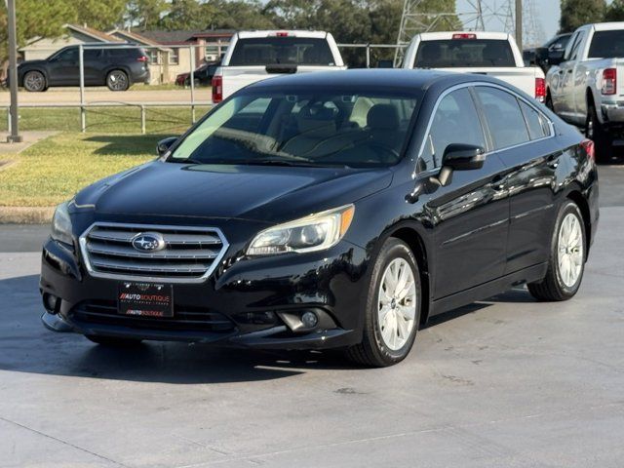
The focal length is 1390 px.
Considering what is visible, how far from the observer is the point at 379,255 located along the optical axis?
7.32 m

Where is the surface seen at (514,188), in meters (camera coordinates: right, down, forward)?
(1.26, -0.28, 8.68)

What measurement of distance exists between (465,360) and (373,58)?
232ft

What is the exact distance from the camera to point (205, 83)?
7000cm

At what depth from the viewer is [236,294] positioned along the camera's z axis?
697cm

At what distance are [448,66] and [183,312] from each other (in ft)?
45.7

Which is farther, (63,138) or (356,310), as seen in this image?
(63,138)

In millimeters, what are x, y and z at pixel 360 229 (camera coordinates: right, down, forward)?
(250, -23, 7219)

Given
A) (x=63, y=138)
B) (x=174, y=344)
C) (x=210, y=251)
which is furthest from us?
(x=63, y=138)

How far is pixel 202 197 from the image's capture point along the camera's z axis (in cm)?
737

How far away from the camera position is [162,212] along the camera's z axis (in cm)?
724

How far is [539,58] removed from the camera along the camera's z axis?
2362cm

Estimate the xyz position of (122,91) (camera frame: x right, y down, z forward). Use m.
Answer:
(-6.65, -5.01, 48.84)

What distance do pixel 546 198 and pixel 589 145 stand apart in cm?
103

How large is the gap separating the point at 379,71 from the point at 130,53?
138 feet

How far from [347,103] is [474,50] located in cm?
1291

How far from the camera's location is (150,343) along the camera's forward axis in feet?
27.2

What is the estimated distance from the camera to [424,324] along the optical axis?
8.71 metres

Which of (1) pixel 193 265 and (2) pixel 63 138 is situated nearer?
(1) pixel 193 265

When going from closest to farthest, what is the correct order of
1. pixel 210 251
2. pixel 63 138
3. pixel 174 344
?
pixel 210 251 → pixel 174 344 → pixel 63 138

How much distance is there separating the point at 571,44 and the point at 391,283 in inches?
643

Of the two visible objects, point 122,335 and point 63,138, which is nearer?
point 122,335

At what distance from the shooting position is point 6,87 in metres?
58.0
